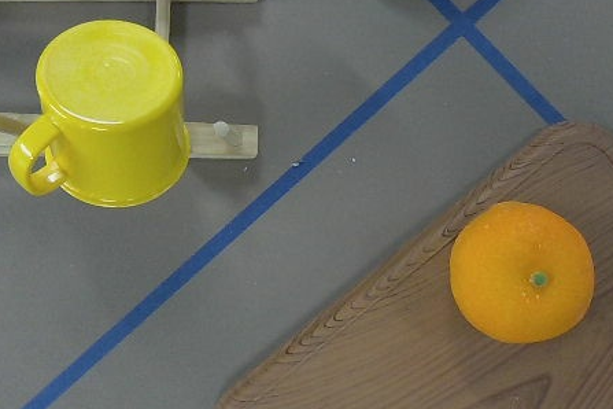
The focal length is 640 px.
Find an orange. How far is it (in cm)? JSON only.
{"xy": [521, 264], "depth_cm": 31.6}
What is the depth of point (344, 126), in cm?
39.6
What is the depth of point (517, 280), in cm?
31.6
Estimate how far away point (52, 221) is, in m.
0.397
